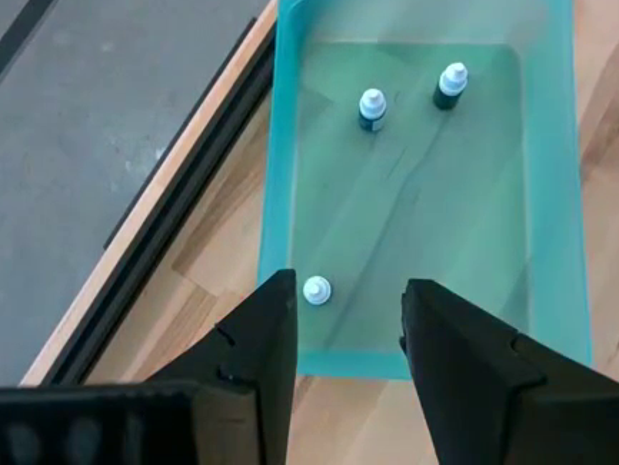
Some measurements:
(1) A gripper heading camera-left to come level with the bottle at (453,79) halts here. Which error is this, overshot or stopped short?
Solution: Overshot
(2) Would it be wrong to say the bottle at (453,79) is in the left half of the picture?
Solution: Yes
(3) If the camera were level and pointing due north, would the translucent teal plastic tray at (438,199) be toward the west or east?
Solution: East
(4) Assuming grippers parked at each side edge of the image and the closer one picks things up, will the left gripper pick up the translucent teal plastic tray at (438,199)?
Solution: No
